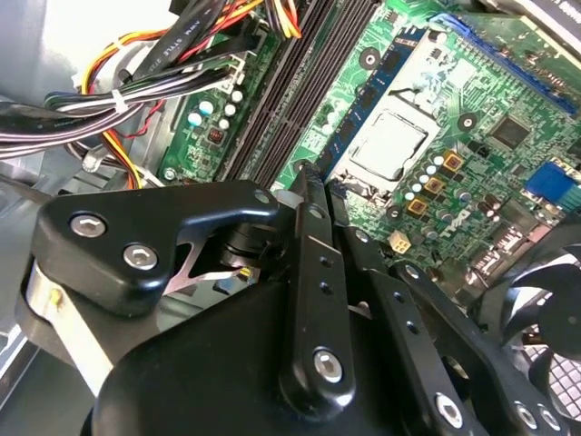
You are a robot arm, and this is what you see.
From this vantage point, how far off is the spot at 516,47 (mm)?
161 millimeters.
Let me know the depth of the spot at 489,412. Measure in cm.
8.0 centimeters.
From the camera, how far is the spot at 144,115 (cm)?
21.5 centimeters.
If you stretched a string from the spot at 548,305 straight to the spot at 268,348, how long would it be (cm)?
18.8 centimeters.
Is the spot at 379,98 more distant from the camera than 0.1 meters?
Yes.
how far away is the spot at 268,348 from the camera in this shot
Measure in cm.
7.0 centimeters.
